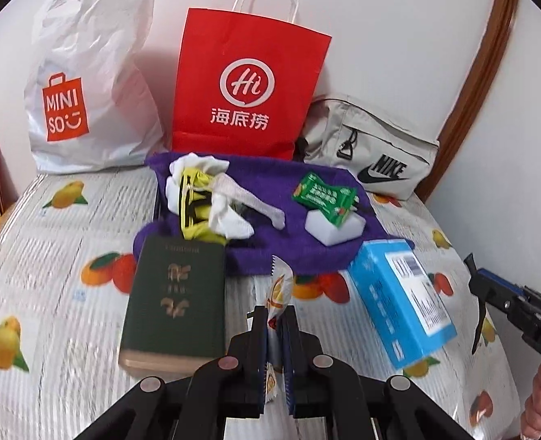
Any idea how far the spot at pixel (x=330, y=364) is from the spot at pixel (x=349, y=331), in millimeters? Somewhere around 220 millimeters.
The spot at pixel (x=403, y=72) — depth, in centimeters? That's 48.4 centimeters.
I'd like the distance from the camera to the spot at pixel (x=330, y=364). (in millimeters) Estimated at 69 millimeters.
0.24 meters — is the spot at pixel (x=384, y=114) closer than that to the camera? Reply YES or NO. NO
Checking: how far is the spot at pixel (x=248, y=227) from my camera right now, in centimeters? Maybe 26.4 centimeters.
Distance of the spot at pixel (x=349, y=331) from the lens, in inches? It's 10.2 inches away.
